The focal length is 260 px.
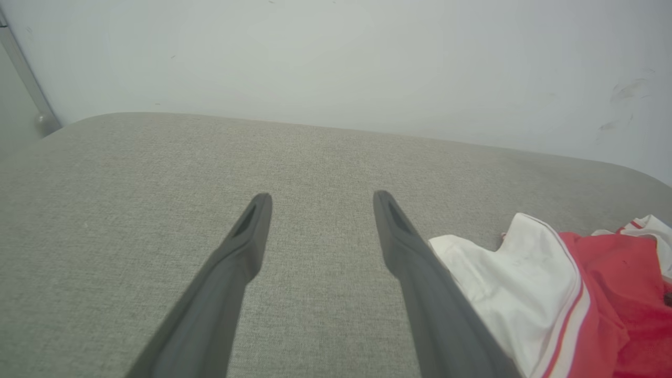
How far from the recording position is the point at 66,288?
0.580 ft

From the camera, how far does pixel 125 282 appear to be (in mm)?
185

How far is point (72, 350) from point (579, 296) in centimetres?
33.4

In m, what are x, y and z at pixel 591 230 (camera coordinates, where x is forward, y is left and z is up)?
(0.283, -0.300, -0.057)

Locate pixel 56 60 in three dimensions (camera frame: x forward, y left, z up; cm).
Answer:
(52.5, 60.3, 26.5)

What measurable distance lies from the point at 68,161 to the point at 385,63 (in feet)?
1.767

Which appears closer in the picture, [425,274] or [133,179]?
[425,274]

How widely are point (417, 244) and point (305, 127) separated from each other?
390 mm

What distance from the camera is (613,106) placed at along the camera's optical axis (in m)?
0.593

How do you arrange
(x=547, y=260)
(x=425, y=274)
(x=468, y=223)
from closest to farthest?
1. (x=425, y=274)
2. (x=547, y=260)
3. (x=468, y=223)

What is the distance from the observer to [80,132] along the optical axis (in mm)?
356

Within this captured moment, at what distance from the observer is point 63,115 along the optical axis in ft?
1.986

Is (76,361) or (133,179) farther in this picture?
(133,179)

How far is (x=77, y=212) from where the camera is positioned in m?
0.229

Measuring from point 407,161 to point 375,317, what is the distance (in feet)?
0.746

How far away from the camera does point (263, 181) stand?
0.941 feet

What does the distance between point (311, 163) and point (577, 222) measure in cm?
32.9

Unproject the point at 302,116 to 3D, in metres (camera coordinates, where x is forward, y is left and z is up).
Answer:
(0.609, 0.073, 0.153)

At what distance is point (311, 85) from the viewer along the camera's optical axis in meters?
0.566

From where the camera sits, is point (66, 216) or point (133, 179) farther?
point (133, 179)

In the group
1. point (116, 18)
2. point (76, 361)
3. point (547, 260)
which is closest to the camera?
point (76, 361)

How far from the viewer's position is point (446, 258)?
0.704ft

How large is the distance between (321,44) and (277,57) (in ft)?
0.308
